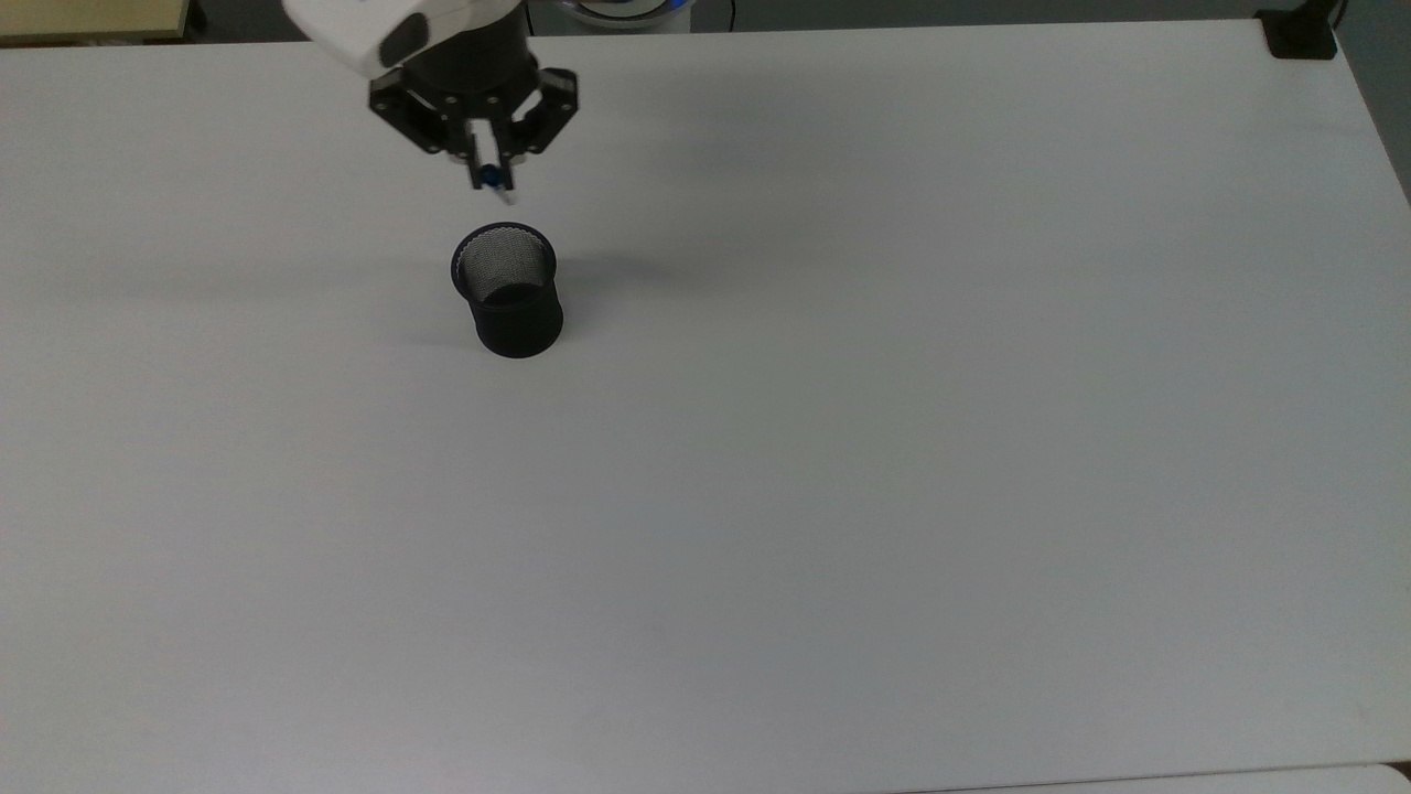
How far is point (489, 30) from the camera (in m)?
0.539
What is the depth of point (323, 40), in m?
0.491
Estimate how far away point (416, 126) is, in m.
0.633
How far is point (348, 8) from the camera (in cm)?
48.6
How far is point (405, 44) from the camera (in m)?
0.501
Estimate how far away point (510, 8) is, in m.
0.546
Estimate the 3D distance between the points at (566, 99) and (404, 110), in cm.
10.2
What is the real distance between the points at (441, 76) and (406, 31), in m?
0.066
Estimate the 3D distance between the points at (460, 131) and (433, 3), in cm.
14.4
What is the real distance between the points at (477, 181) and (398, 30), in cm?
20.6
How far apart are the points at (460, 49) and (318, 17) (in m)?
0.079
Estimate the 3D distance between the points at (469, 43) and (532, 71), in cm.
6.7
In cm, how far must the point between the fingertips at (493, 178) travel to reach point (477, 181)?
1.6
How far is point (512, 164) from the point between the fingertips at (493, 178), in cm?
3.0
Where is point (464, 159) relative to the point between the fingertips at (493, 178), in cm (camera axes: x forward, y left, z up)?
-3.1, 1.3, 0.6
